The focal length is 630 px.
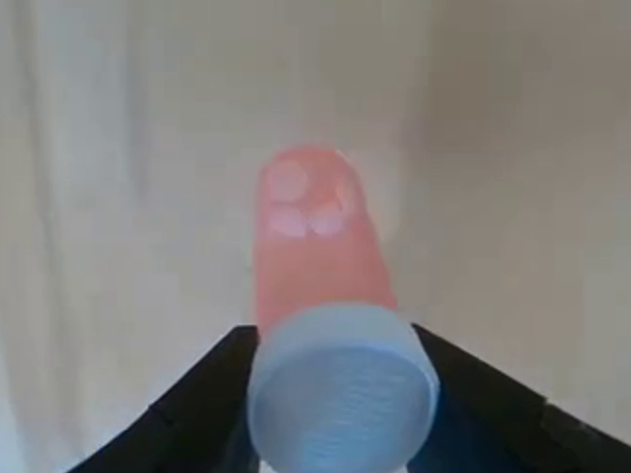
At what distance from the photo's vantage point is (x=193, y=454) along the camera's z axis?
62 millimetres

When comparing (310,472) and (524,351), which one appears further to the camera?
(524,351)

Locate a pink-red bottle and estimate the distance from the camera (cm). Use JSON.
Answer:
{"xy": [320, 322], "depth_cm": 8.0}

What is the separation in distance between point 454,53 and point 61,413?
16.4 centimetres

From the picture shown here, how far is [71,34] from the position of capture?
0.475 feet

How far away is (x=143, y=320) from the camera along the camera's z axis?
0.589 ft

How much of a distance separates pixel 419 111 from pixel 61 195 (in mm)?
96

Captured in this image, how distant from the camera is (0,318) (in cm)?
18.8

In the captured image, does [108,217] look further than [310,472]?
Yes

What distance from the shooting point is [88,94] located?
0.151 metres

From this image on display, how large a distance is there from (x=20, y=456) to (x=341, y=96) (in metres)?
0.173

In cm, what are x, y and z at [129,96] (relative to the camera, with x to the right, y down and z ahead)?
(-4.5, -3.4, 15.0)

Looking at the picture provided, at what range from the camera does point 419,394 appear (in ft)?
0.260

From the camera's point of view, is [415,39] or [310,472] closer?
[310,472]

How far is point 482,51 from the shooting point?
135mm

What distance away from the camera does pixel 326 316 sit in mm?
81

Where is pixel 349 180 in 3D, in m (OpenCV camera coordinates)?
(0.008, -0.013, 0.147)

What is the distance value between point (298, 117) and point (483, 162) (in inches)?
1.70
